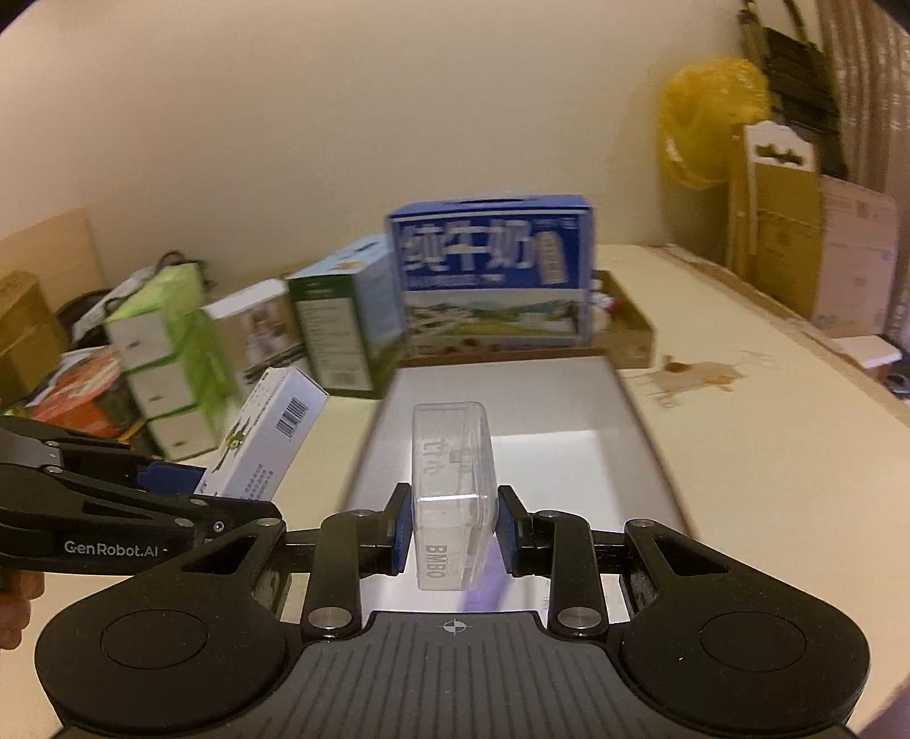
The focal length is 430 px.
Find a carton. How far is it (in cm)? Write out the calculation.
Pixel: (491, 275)
Endpoints: (400, 280), (591, 268)
Apparent span = sqrt((591 - 400)^2 + (280 - 268)^2) = 191 px
Actual span ≈ 21.7 cm
Distance = focal length * actual span / apparent span = 430 * 21.7 / 191 = 48.9 cm
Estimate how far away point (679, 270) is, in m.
1.027
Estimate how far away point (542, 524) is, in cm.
9.8
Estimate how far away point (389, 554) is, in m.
0.092
